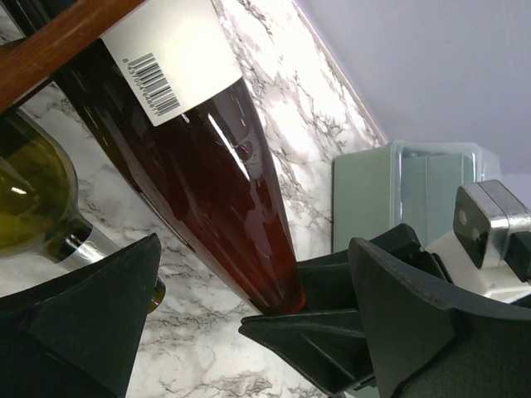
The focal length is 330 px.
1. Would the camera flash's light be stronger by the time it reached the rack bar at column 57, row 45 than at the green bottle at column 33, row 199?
yes
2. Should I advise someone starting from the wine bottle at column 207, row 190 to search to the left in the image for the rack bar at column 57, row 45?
yes
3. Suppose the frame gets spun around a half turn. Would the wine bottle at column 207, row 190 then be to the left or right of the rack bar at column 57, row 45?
left
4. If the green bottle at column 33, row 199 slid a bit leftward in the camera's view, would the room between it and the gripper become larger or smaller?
larger
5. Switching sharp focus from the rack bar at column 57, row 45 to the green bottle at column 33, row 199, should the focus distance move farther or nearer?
farther
